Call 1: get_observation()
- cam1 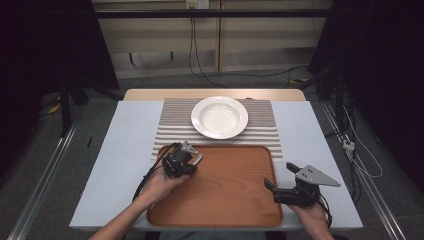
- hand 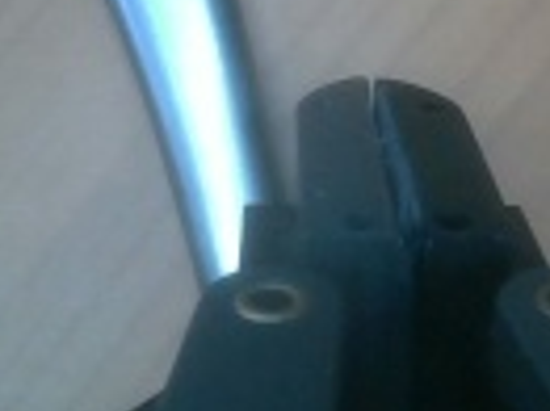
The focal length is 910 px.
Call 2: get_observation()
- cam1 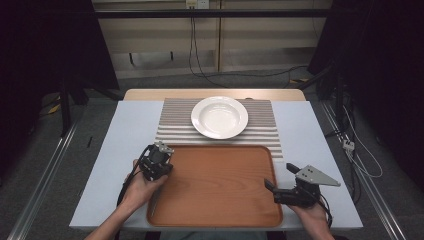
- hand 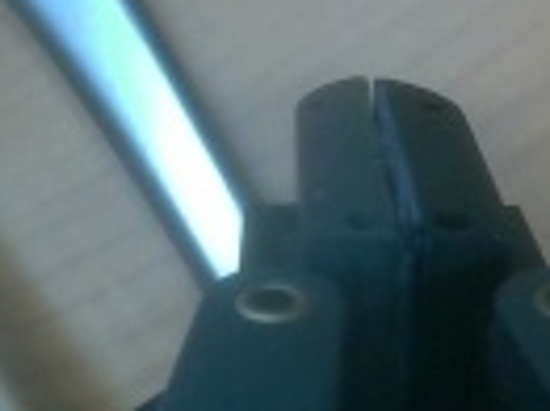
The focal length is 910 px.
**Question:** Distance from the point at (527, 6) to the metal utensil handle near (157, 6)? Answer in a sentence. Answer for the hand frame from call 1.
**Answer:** A straight line from the metal utensil handle near (157, 6) to the point at (527, 6) would be 1.9in long.

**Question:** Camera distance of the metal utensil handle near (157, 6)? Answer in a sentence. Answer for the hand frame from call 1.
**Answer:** The camera sees the metal utensil handle near (157, 6) at a depth of 4.5in.

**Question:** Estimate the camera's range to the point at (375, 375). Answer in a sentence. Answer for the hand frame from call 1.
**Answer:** The camera sees the point at (375, 375) at a depth of 3.1in.

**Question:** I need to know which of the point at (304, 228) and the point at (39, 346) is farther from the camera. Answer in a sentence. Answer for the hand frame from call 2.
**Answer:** Of the two, the point at (304, 228) and the point at (39, 346), the farther is the point at (39, 346).

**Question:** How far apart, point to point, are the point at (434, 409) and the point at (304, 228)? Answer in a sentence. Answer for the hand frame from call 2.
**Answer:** Going straight from the point at (434, 409) to the point at (304, 228) covers 0.8in.

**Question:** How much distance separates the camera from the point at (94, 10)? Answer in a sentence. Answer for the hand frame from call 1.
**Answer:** The point at (94, 10) has a depth from the camera of 4.6in.

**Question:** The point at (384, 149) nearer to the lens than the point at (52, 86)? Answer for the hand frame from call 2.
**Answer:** yes

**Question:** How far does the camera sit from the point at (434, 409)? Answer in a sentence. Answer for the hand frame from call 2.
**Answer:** By my estimate, the point at (434, 409) is 3.2in from the camera.

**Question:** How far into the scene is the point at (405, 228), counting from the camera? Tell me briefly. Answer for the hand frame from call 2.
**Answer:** The point at (405, 228) sits 3.1in from the camera.

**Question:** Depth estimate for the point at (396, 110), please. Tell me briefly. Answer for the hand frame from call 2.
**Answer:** The point at (396, 110) appears at a camera distance of 3.6in.

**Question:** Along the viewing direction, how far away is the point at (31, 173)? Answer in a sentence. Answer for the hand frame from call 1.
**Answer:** The image puts the point at (31, 173) at a depth of 4.5in.

